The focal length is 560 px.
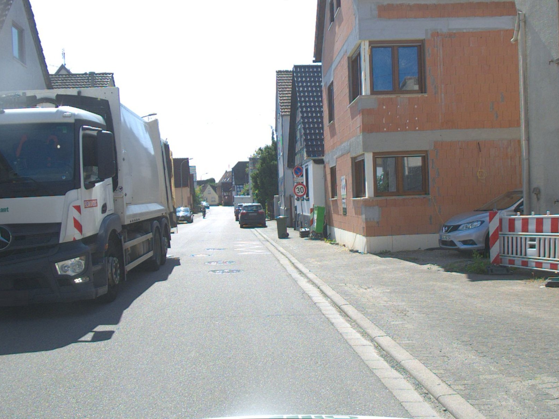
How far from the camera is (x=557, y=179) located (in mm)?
10784

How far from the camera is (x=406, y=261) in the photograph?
13444 mm

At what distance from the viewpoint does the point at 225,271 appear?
13197mm

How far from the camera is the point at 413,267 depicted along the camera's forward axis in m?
12.2

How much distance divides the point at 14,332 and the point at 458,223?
379 inches

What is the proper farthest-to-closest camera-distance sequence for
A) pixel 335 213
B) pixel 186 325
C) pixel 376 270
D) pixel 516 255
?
pixel 335 213, pixel 516 255, pixel 376 270, pixel 186 325

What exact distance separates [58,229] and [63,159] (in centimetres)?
192

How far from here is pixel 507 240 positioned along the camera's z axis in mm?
10662

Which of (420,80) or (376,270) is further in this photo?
(420,80)

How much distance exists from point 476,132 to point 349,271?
21.0 feet

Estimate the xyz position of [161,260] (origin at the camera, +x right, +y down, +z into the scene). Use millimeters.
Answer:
(-2924, 1198, 13969)

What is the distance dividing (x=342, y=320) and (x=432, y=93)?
32.9 ft

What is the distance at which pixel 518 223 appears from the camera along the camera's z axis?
10.6 m

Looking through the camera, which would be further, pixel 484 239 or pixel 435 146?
pixel 435 146

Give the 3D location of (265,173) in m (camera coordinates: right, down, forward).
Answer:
(-1.28, -3.17, 52.15)

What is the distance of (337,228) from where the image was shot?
69.3 ft

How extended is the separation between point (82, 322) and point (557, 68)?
9.40m

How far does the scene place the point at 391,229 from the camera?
1585cm

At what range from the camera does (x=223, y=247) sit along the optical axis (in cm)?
2068

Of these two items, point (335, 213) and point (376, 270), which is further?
point (335, 213)

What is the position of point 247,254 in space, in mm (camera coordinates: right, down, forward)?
(-970, 1333, 17415)

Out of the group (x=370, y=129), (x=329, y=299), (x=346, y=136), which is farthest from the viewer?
(x=346, y=136)

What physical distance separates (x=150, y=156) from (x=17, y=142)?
3.68 meters
